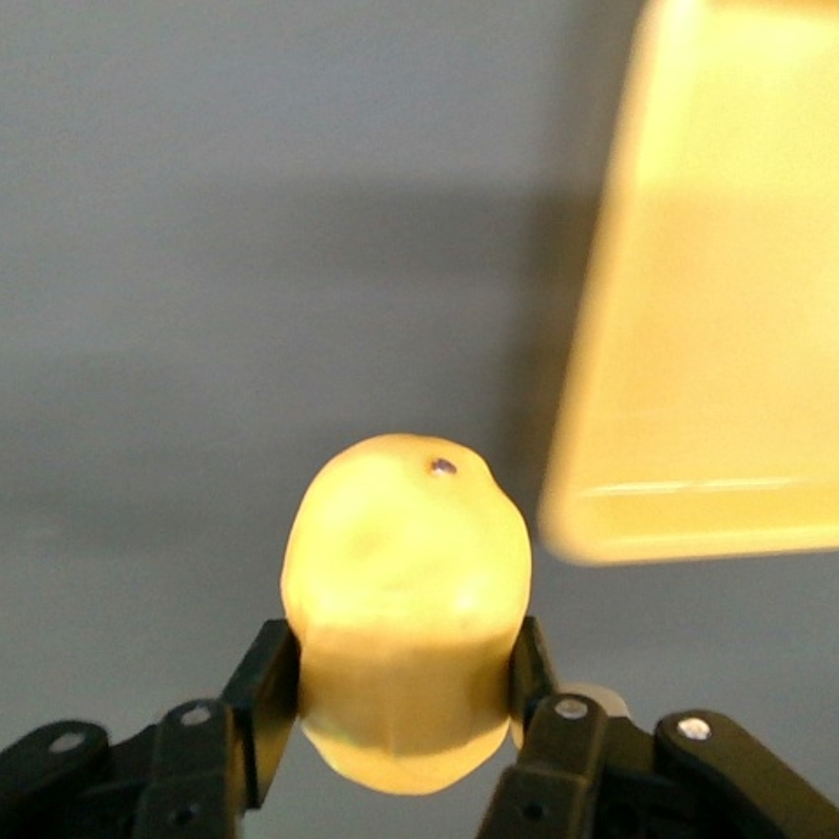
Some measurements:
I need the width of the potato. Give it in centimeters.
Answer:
5.2 centimeters
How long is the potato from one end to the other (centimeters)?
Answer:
8.0 centimeters
